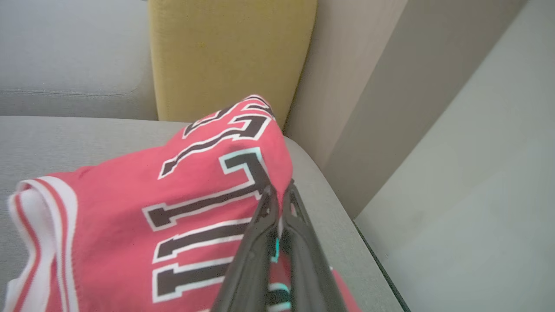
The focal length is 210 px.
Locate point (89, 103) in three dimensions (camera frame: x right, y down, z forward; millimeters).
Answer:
(-392, -145, 430)

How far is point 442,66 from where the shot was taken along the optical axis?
1.209 feet

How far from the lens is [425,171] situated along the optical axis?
0.509 meters

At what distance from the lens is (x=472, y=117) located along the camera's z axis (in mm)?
423

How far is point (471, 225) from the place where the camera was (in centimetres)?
42.6

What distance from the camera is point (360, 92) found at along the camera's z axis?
36.1cm

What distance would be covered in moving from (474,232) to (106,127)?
698 millimetres

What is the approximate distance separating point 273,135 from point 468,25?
17.26 inches

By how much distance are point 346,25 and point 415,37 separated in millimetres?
120

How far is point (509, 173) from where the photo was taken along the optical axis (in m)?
0.371

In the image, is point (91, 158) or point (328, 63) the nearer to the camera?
point (91, 158)

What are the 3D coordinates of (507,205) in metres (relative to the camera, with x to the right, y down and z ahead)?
(0.423, 0.060, 0.373)

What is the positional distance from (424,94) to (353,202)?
0.316 m

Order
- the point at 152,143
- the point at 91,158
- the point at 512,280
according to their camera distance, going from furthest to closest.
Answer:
1. the point at 512,280
2. the point at 152,143
3. the point at 91,158

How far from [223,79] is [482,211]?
57.8 cm

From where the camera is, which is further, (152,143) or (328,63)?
(328,63)

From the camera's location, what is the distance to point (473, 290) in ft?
1.365

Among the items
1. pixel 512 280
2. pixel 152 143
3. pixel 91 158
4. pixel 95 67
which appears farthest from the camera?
pixel 95 67

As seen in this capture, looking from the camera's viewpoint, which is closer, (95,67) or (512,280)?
(512,280)

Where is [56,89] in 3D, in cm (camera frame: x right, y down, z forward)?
(-44.5, -16.8, 40.7)

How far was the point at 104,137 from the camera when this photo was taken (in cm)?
29.9

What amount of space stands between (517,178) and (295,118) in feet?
1.465

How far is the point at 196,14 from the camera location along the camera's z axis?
1.125 ft
